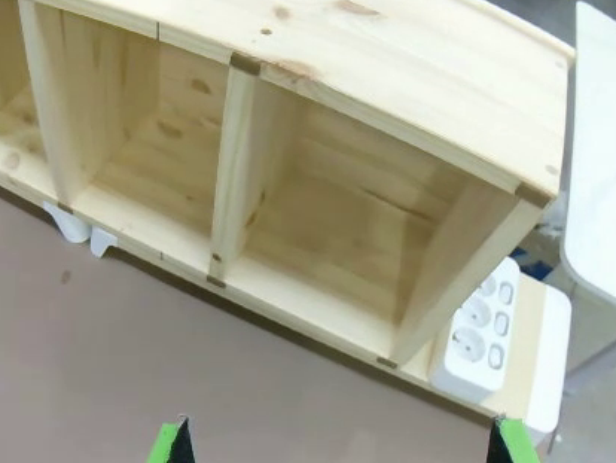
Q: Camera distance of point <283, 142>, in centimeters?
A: 51.0 centimeters.
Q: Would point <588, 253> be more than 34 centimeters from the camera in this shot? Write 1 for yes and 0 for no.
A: 1
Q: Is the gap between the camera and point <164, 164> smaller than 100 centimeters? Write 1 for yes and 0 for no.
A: 1
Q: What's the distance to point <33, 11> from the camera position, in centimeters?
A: 34.9 centimeters.
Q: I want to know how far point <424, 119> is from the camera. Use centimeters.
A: 31.1 centimeters.
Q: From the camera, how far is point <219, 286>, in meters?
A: 0.543 meters.
